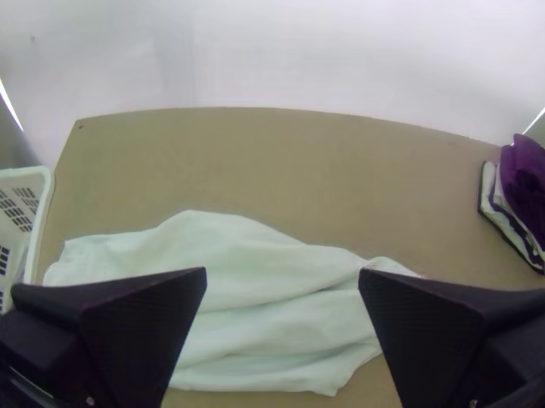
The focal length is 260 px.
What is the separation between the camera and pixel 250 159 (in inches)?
16.60

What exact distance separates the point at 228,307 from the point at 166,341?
0.724ft

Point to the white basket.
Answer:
[43,202]

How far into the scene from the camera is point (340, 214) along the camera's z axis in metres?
0.394

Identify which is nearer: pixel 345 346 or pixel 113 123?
pixel 345 346

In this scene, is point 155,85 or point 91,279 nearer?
point 91,279

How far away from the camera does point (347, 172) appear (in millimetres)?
437

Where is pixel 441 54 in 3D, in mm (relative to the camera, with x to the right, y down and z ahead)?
(439, -399, 494)

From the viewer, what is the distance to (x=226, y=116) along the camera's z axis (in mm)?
463

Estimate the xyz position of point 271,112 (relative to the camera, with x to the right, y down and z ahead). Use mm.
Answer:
(-3, -178, 484)

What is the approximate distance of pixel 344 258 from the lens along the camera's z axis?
316 mm

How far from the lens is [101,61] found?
44.6cm

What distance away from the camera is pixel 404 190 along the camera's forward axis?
1.435 feet

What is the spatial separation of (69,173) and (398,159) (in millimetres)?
629

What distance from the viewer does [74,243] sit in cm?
30.0

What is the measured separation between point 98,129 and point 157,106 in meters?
0.207

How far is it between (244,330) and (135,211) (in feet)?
0.761
